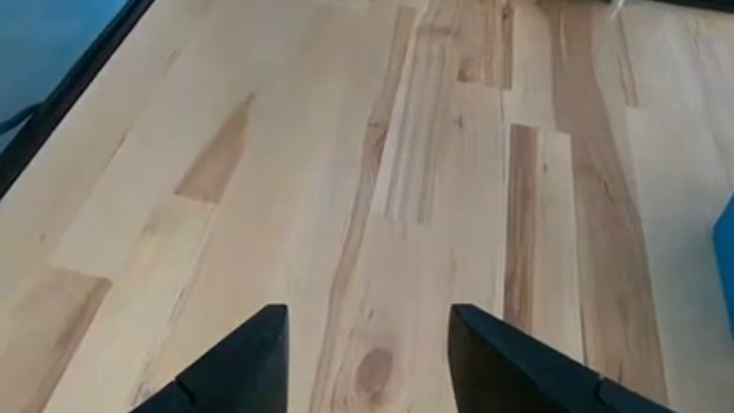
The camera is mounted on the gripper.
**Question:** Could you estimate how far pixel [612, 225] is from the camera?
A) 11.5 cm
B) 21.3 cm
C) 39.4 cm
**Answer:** C) 39.4 cm

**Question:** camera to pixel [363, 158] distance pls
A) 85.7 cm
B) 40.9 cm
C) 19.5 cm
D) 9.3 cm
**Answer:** B) 40.9 cm

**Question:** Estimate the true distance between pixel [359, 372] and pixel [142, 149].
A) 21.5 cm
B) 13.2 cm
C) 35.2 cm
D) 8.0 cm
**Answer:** A) 21.5 cm

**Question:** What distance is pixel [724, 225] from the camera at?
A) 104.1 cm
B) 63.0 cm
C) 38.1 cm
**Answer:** C) 38.1 cm

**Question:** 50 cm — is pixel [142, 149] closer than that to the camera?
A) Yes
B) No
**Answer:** A) Yes

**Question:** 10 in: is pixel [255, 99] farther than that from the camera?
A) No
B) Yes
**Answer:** B) Yes

